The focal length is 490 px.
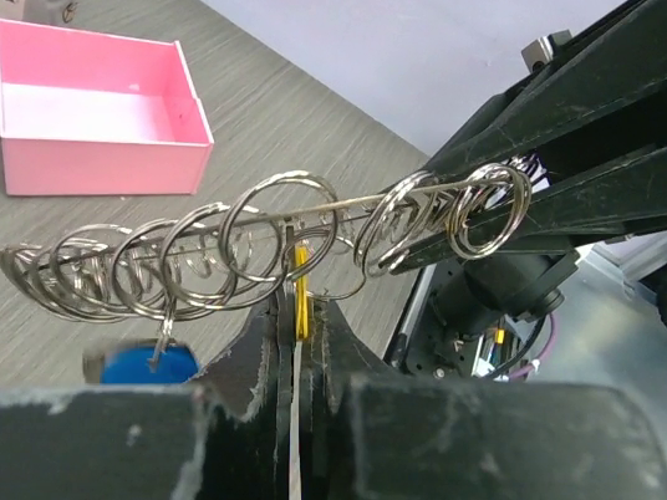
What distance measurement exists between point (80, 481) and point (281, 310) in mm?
95

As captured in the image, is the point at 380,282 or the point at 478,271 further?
the point at 380,282

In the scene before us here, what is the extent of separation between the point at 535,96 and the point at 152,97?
496 millimetres

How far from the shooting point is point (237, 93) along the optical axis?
61.6 cm

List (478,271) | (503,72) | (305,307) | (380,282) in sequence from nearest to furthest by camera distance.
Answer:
(305,307)
(478,271)
(380,282)
(503,72)

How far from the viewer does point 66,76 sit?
478 millimetres

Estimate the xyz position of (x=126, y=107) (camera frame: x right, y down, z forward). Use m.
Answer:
(-0.222, -0.153, 0.511)

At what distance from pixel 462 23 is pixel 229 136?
32.9cm

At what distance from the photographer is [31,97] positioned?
18.25 inches

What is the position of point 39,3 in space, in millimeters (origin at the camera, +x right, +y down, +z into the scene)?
(-278, -233, 442)

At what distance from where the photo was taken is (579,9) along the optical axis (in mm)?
564

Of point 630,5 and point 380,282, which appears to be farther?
point 380,282

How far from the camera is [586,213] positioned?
0.131m

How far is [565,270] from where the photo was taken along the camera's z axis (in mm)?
423

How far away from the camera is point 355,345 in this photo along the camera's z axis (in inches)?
4.01

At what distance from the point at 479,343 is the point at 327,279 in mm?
181

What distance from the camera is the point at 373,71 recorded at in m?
0.701

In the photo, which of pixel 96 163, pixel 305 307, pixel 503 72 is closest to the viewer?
pixel 305 307

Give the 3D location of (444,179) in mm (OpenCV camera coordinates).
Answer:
(30, -19, 136)

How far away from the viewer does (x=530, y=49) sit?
0.184 meters

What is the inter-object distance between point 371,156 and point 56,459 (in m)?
0.649

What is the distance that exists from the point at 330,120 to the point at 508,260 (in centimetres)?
34.2

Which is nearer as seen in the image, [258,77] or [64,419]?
[64,419]
